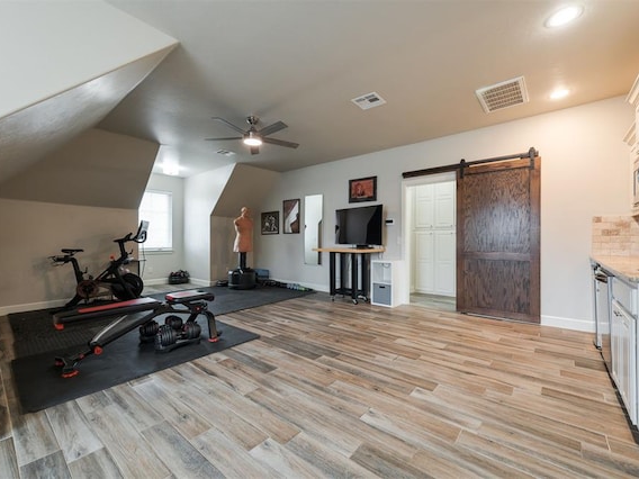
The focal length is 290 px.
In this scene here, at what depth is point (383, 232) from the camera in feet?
17.4

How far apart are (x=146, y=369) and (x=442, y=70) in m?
3.94

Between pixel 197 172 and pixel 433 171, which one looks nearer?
pixel 433 171

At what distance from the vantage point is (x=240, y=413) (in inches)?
75.8

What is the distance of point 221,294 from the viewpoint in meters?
5.98

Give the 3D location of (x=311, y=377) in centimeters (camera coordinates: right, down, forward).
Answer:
(-7, 116, 242)

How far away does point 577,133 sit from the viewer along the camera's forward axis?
11.9 ft

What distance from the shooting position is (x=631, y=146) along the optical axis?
3238 millimetres

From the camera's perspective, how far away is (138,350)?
9.83ft

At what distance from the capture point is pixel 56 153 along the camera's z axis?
424 centimetres

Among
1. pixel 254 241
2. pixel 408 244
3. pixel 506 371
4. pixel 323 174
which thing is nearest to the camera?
pixel 506 371

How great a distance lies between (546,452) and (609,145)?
144 inches

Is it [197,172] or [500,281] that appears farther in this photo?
[197,172]

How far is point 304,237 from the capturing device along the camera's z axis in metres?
6.64

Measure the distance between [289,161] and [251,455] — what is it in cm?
530

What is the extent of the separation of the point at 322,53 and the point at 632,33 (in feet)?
8.15

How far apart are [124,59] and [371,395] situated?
3.09 m

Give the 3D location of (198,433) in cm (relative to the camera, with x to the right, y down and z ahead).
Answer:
(-72, 116, 172)

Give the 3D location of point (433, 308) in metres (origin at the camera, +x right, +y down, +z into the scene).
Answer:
(1.88, 1.14, 4.78)

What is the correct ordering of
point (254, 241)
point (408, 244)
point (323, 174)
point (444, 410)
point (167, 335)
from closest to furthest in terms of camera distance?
1. point (444, 410)
2. point (167, 335)
3. point (408, 244)
4. point (323, 174)
5. point (254, 241)

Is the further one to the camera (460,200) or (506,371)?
(460,200)

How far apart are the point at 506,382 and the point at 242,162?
566 centimetres

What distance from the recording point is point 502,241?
4.11 m
